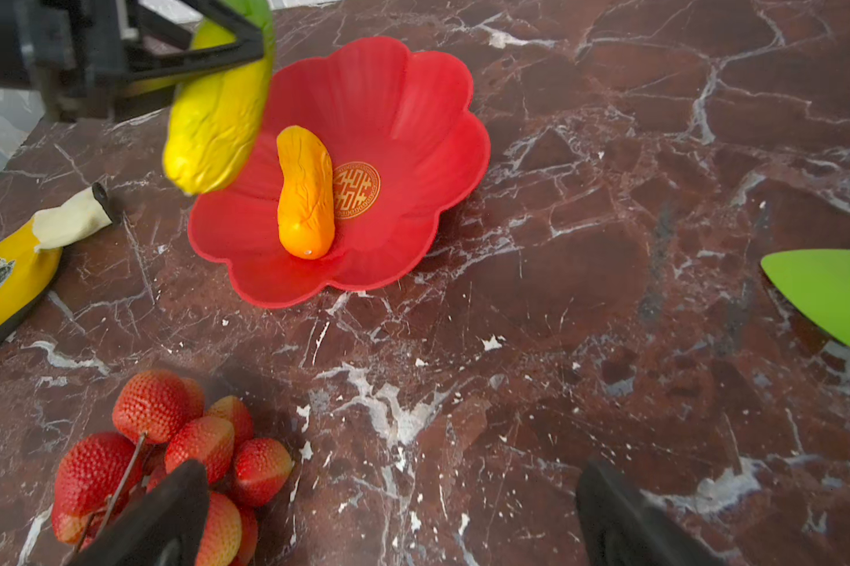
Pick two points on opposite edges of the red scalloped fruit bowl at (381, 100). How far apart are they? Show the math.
Physical size ≈ 24.0 cm
Edge pixels: (266, 307), (424, 52)
Size in the image = sqrt((424 - 266)^2 + (307 - 52)^2) = 300 px
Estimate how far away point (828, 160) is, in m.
0.26
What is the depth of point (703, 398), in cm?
22.0
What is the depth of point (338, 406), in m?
0.28
